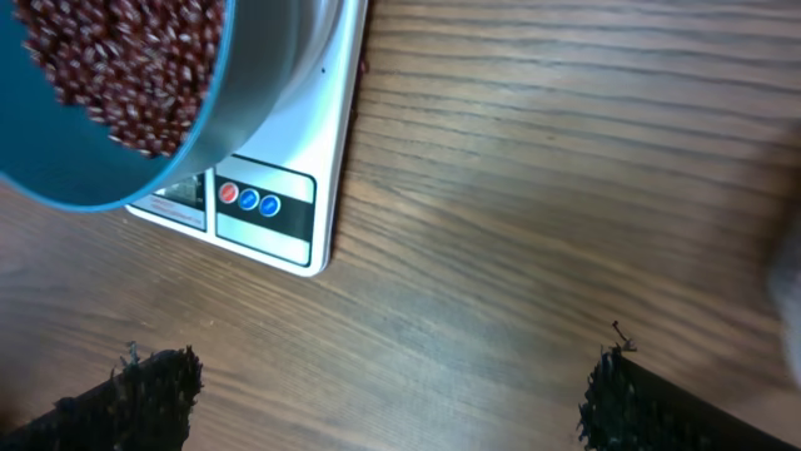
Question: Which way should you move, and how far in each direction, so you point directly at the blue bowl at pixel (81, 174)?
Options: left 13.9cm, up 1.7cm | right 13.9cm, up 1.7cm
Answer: left 13.9cm, up 1.7cm

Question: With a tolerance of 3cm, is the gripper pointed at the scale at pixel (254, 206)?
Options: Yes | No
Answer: No

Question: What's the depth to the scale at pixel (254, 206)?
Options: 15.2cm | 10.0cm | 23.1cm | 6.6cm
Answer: 23.1cm

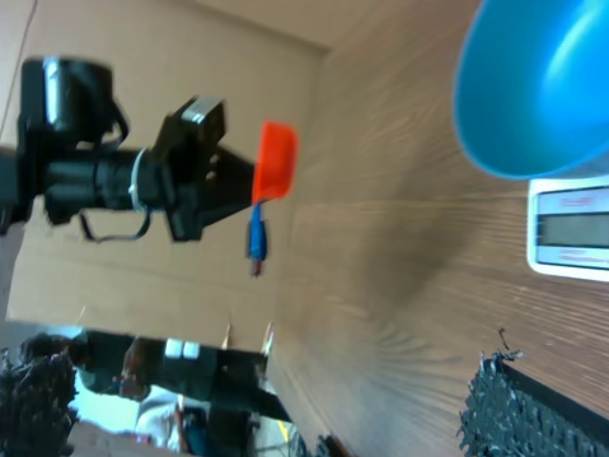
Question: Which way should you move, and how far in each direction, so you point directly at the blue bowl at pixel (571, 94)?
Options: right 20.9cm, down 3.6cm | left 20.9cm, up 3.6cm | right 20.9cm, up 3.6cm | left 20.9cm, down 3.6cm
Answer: right 20.9cm, up 3.6cm

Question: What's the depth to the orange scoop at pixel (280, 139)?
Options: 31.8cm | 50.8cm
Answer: 31.8cm

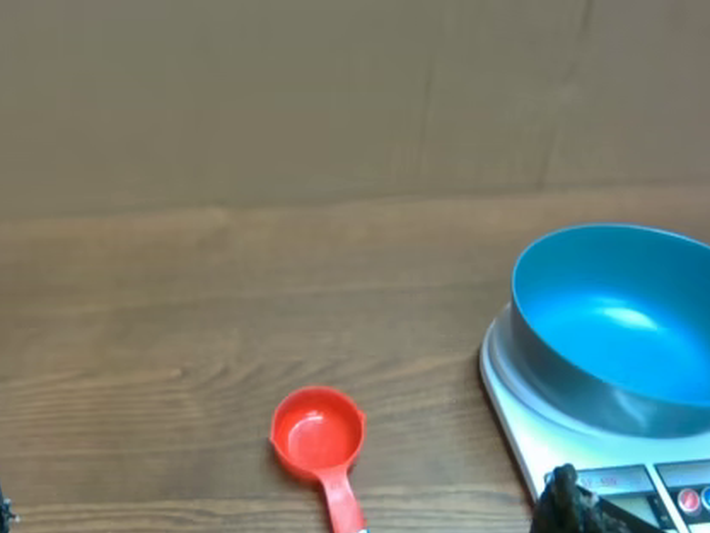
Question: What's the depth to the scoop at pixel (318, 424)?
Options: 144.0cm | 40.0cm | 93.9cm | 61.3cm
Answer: 40.0cm

